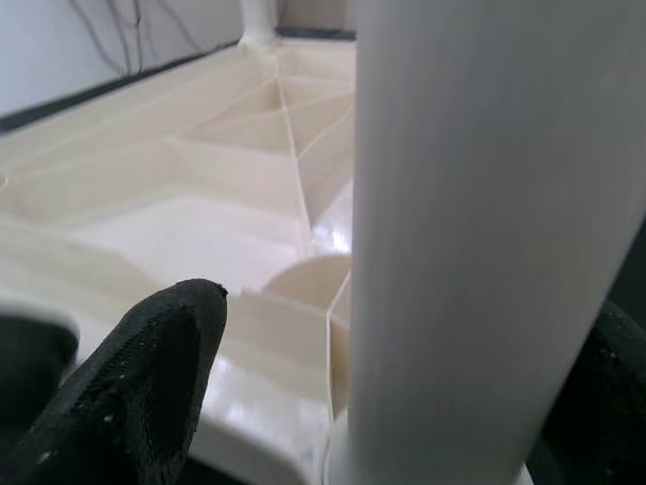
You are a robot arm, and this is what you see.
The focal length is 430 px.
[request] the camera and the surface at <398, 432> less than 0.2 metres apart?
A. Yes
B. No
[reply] A
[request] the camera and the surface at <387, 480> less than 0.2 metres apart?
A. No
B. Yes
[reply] B
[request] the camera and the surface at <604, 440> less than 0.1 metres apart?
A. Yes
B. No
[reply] A
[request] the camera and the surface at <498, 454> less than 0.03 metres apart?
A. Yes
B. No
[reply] B
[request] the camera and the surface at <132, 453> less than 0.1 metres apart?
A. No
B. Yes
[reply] B
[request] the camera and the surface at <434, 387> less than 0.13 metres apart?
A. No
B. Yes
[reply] B
